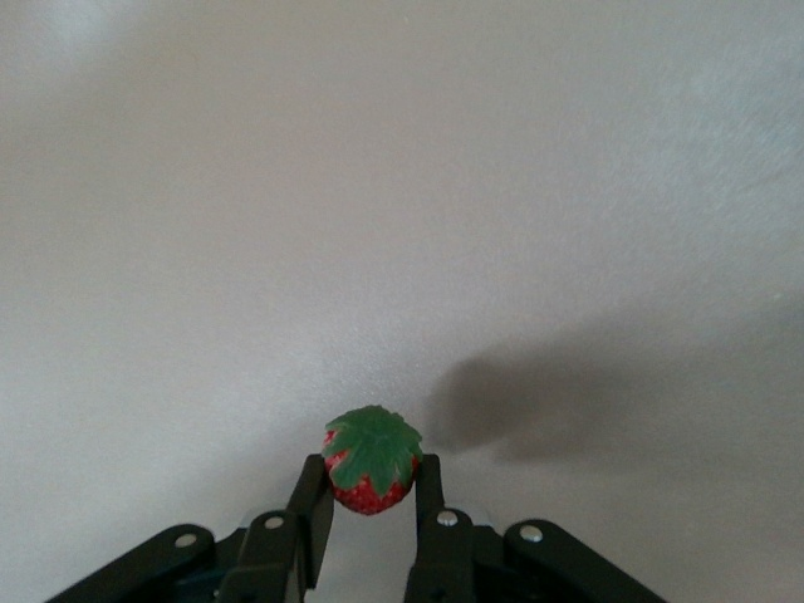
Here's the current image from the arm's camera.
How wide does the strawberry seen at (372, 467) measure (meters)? Around 0.029 meters.
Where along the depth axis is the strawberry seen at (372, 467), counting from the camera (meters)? Around 0.141 meters.
